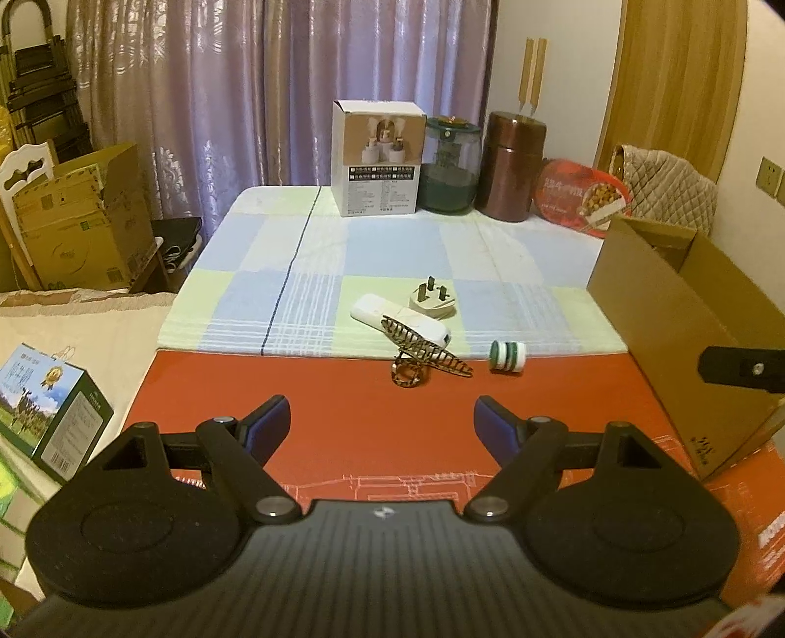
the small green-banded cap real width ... 0.040 metres
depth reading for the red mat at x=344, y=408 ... 0.331 metres
